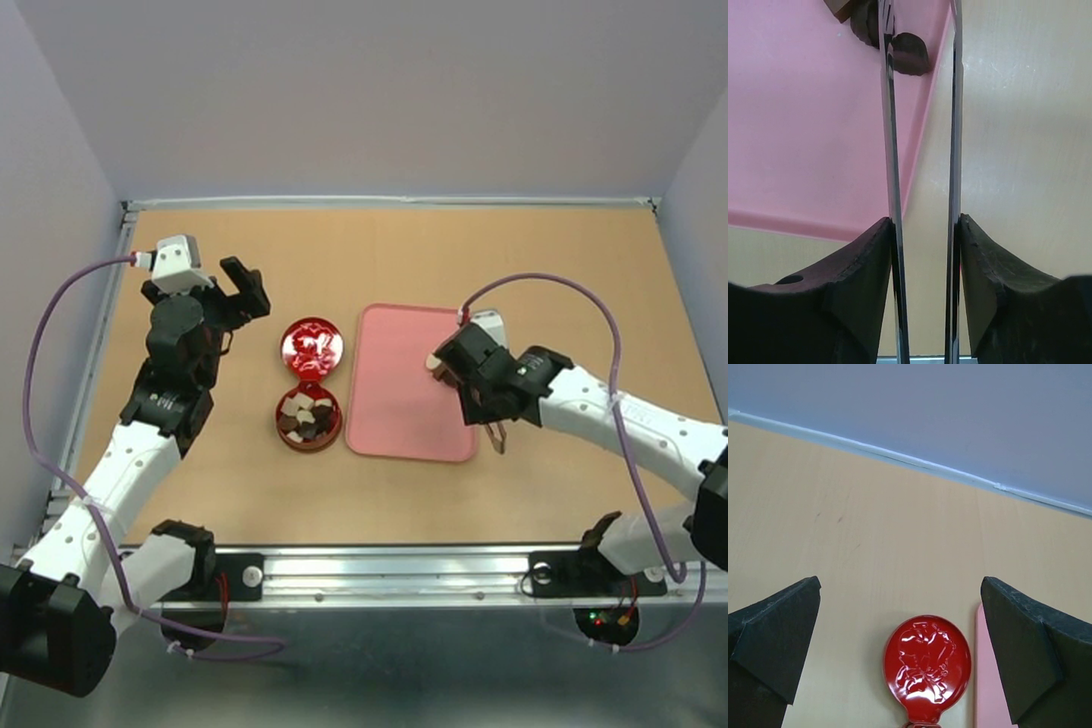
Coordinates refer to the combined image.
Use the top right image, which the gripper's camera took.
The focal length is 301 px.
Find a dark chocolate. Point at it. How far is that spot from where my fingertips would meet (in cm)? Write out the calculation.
Where the fingertips would meet: pixel (925, 223), depth ≈ 14.9 cm
Dark chocolate: pixel (907, 53), depth ≈ 18.4 cm
Forward = object depth - fingertip depth = 18.4 - 14.9 = 3.5 cm
Right of the fingertips ≈ -1.3 cm
Down from the fingertips ≈ -10.0 cm
Straight-line distance = √(forward² + right² + down²) = √(3.5² + (-1.3)² + (-10.0)²) = 10.7 cm
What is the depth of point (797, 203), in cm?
22.5
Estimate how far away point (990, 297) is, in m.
0.061
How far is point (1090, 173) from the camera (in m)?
0.253
